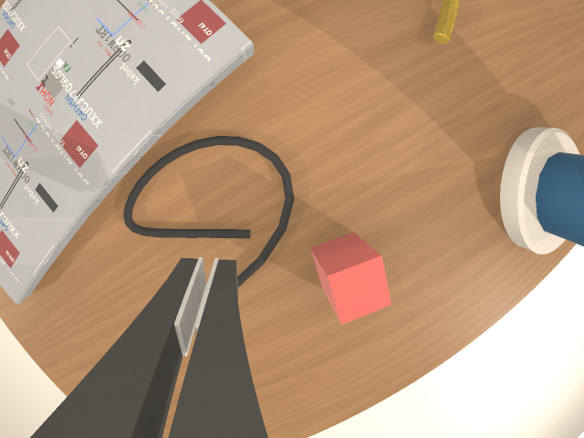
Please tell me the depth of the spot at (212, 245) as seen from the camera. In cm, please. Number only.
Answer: 15.9
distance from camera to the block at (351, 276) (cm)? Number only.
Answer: 13.2
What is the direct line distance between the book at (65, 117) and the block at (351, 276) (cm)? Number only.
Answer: 15.5
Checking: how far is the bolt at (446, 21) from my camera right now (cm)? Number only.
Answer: 13.6
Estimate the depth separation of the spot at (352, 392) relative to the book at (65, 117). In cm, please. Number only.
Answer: 7.9
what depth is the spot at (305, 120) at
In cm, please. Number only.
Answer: 15.2
